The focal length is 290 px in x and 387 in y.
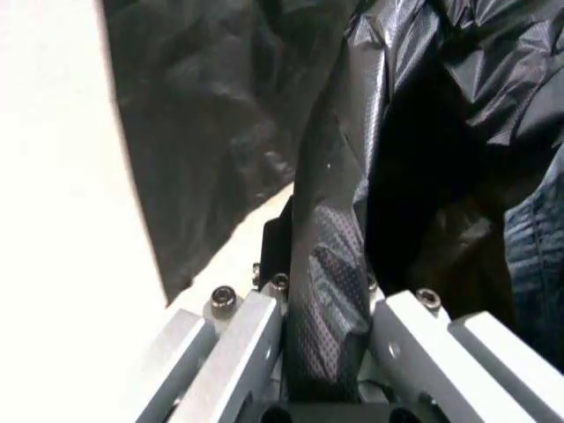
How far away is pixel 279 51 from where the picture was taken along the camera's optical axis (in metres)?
0.252

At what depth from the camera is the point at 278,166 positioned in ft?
0.984

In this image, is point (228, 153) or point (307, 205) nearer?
point (307, 205)

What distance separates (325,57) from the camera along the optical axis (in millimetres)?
278

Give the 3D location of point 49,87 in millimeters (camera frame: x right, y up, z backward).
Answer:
(-167, 68, -205)

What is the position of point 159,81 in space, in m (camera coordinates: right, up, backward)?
(-0.073, 0.059, -0.171)

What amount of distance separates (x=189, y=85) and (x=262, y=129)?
9.2 cm

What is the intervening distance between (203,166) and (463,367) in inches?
7.61

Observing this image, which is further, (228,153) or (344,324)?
(228,153)

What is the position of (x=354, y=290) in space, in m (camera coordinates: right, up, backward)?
(0.022, -0.017, -0.083)

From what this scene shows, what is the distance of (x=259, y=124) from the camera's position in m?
0.266

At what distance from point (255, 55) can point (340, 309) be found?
0.664 feet

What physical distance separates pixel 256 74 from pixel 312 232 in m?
0.188

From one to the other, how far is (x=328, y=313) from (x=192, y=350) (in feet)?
0.123

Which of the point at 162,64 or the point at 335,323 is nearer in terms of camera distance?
the point at 335,323

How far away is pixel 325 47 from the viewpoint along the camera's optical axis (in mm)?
273

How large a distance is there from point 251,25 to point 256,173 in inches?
3.83

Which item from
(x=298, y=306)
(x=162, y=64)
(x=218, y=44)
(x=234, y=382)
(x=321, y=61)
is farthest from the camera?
(x=321, y=61)

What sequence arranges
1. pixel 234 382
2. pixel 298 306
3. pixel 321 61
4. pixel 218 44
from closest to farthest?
1. pixel 234 382
2. pixel 298 306
3. pixel 218 44
4. pixel 321 61

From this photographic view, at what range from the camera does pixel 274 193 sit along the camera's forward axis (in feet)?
1.002

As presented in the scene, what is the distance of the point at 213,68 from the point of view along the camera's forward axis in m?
0.209

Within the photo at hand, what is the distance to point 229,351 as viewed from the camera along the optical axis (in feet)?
0.225

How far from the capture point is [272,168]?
0.295 m
